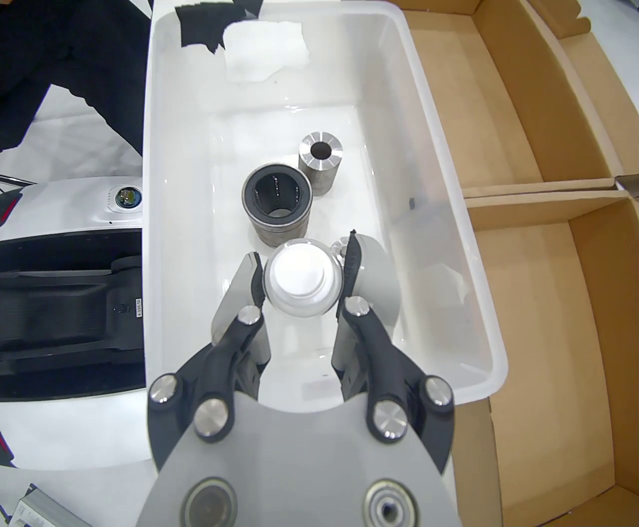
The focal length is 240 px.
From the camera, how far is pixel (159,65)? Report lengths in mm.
165 millimetres

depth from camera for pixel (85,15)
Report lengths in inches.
11.9 inches

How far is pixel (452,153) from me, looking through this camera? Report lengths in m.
0.267 metres

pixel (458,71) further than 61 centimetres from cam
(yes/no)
No

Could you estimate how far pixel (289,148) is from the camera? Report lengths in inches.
10.2 inches

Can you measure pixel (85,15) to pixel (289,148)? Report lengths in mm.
397 millimetres

